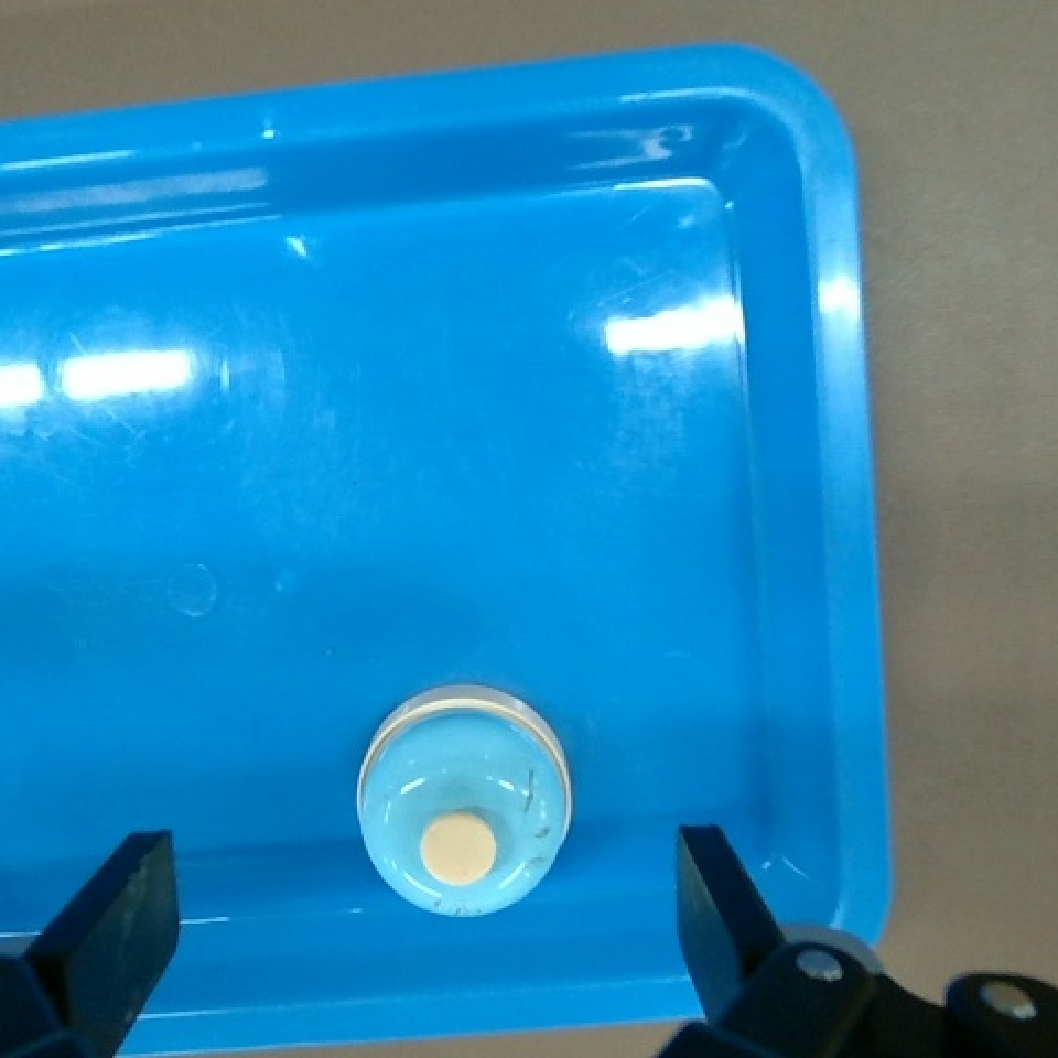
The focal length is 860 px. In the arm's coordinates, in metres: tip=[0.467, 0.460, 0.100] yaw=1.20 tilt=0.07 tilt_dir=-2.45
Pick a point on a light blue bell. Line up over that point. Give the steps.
Light blue bell: at (457, 801)
Where the gripper would land: (455, 725)
Error right in the image ~ 0.001 m
Error up in the image ~ -0.017 m
Image right, in the arm's axes = (cos(yaw), sin(yaw)) = (cos(1.20), sin(1.20)) = (0.362, 0.932)
Image up, in the arm's axes = (-sin(yaw), cos(yaw)) = (-0.932, 0.362)
Move = error right * image right + error up * image up = 0.001 * (0.362, 0.932) + (-0.017) * (-0.932, 0.362) = (0.016, -0.005) m
New position = tip + move = (0.467, 0.460) + (0.016, -0.005) = (0.483, 0.455) m
Length of the move = sqrt(0.016**2 + (-0.005)**2) = 0.017 m
Lined up before the move (within 0.02 m)? 0.017 < 0.02, so yes
